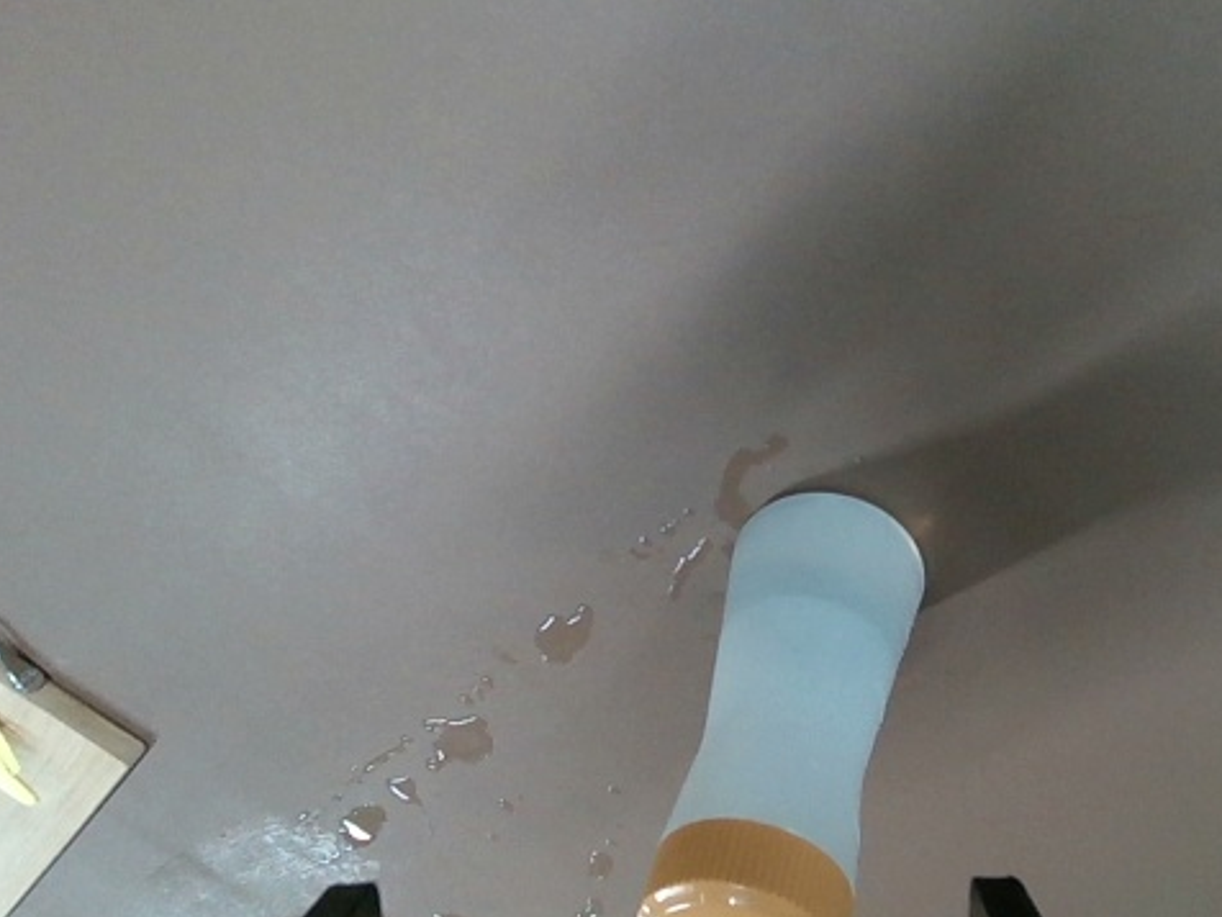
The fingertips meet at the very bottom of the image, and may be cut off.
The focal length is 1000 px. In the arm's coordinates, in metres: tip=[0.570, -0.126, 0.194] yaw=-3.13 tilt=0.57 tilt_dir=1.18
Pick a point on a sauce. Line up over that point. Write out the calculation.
Sauce: at (789, 720)
Where the gripper would land: (856, 354)
Offset right in the picture ≈ 0.000 m
Offset up in the picture ≈ -0.063 m
Picture right, in the arm's axes = (cos(yaw), sin(yaw)) = (cos(-3.13), sin(-3.13)) = (-1.000, -0.012)
Picture up, in the arm's axes = (-sin(yaw), cos(yaw)) = (0.012, -1.000)
Move = offset right · picture right + offset up · picture up = 0.000 · (-1.000, -0.012) + (-0.063) · (0.012, -1.000) = (-0.001, 0.063) m
Goal = tip + move = (0.570, -0.126) + (-0.001, 0.063) = (0.569, -0.063) m
Distance to move = √((-0.001)² + 0.063²) = 0.063 m
Lined up to begin with (within 0.02 m)? 0.063 ≥ 0.02, so no
